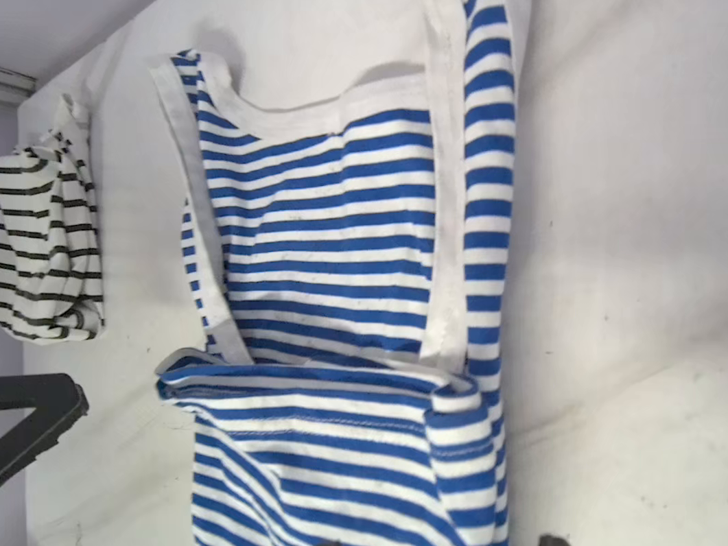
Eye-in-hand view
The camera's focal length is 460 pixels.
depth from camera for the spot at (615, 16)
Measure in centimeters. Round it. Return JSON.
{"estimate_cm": 13}
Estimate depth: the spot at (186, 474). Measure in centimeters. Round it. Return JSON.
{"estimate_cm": 31}
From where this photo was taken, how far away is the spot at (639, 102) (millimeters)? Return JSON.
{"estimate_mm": 126}
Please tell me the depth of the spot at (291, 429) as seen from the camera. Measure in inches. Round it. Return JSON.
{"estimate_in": 7}
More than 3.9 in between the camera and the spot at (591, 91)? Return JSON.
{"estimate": true}
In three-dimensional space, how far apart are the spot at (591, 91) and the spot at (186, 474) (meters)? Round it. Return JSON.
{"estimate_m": 0.31}
